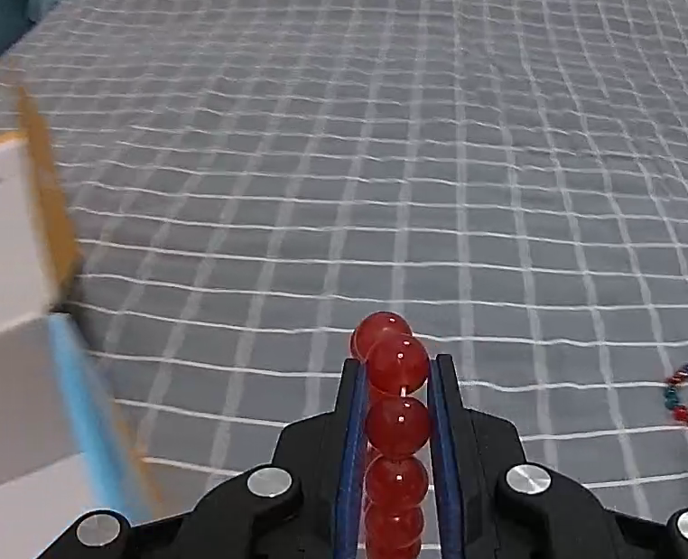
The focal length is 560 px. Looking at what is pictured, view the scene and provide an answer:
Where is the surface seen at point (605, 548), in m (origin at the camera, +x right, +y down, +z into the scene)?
(0.034, 0.037, 0.062)

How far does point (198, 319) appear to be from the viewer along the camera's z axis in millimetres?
387

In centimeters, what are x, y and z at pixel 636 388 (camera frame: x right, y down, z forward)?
(19.5, 7.7, 33.4)

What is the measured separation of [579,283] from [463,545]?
0.376 meters

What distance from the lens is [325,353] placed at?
0.364 meters

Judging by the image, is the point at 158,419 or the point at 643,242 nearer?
the point at 158,419

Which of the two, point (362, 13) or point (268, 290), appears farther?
point (362, 13)

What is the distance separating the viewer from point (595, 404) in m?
0.329

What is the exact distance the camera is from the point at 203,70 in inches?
26.03

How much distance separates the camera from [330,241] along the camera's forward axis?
17.51 inches

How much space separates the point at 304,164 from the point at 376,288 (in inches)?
6.87

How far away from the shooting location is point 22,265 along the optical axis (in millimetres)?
416

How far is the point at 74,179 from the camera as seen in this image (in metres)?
0.505

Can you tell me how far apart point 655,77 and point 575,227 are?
1.297ft

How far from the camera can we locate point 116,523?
0.072 m

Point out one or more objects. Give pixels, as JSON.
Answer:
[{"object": "red bracelet", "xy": [397, 431]}]

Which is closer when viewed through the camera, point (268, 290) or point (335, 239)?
point (268, 290)

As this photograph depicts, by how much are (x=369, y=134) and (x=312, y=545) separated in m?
0.521
